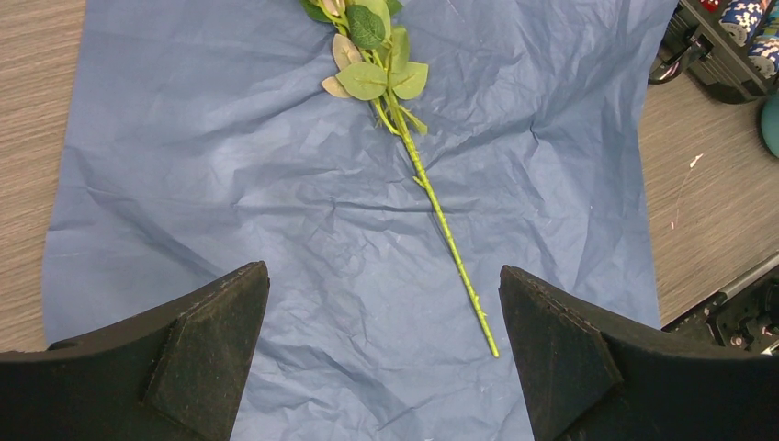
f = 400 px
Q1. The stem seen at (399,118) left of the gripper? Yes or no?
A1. no

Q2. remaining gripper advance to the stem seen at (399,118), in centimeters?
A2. around 21 centimeters

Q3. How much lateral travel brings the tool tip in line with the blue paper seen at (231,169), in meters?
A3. left by 0.13 meters

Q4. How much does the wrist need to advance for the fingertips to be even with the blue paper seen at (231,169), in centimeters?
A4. around 16 centimeters

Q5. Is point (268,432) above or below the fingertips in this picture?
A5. below

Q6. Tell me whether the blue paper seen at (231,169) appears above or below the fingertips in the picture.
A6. above

